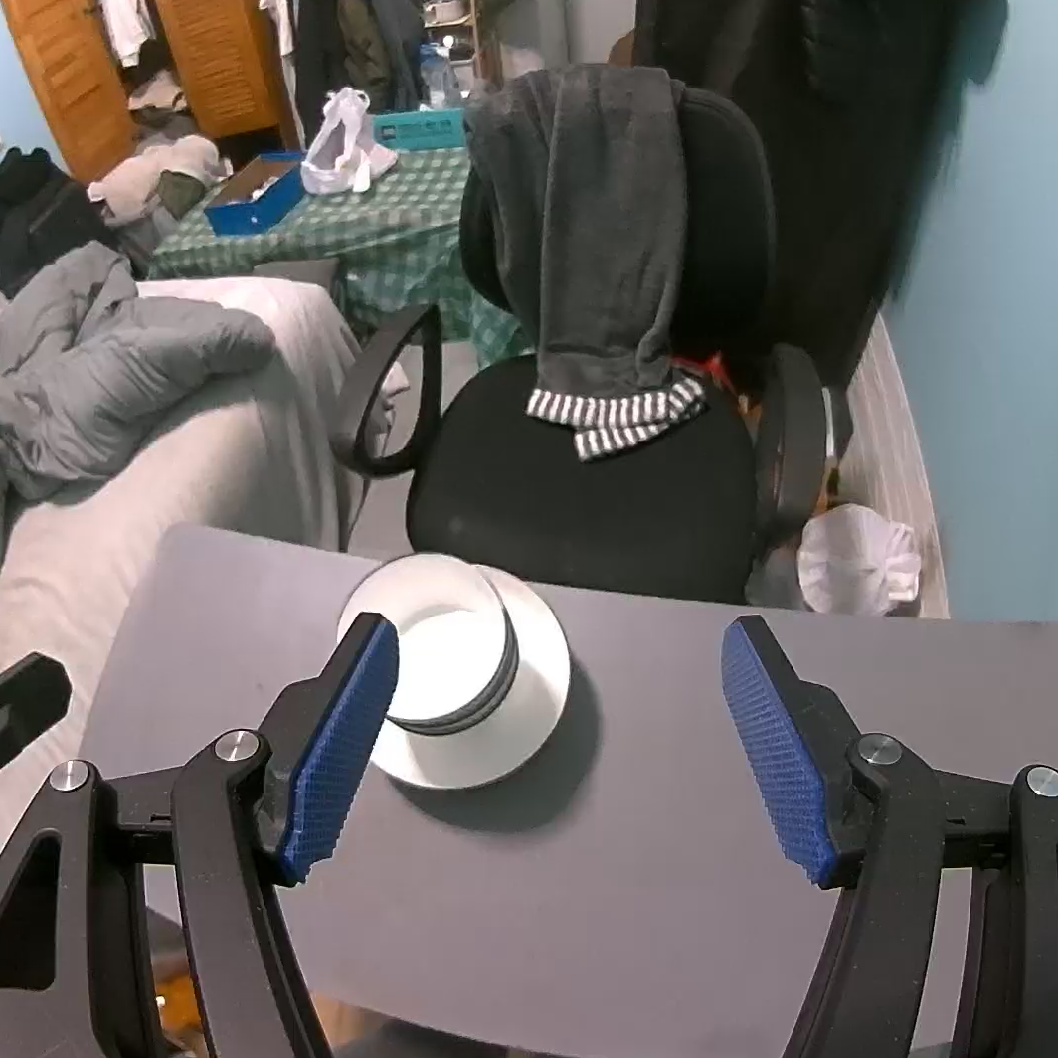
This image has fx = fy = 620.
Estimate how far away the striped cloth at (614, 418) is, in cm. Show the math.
Real span: about 20.6 cm
Endpoints: (559, 424), (701, 409)
Apparent span = sqrt((701 - 559)^2 + (424 - 409)^2) = 143 px
Depth = focal length * real span / apparent span = 620 * 20.6 / 143 = 89.3 cm
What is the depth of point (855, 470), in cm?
119.7
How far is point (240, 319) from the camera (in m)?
0.97
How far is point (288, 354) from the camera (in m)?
1.11
